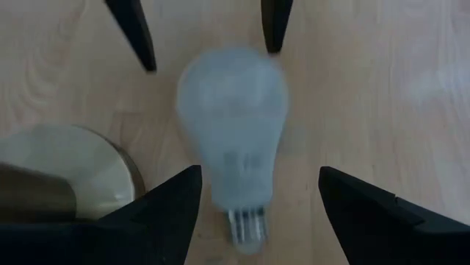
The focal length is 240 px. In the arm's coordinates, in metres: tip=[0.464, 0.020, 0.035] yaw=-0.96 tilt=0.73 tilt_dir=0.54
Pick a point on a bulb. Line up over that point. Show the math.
Bulb: pixel (232, 118)
Spot straight below the gripper: (258, 175)
Gap right in the picture ≈ -0.013 m
Gap up in the picture ≈ 0.024 m
Picture right, in the arm's axes = (cos(yaw), sin(yaw)) = (cos(-0.96), sin(-0.96)) = (0.574, -0.819)
Picture up, in the arm's axes = (-sin(yaw), cos(yaw)) = (0.819, 0.574)
Move = gap right * picture right + gap up * picture up = -0.013 * (0.574, -0.819) + 0.024 * (0.819, 0.574) = (0.012, 0.024) m
Goal = tip + move = (0.464, 0.020) + (0.012, 0.024) = (0.476, 0.044) m
Distance to move = sqrt(0.012^2 + 0.024^2) = 0.027 m
Already lined up (within 0.02 m)? 0.027 >= 0.02, so no
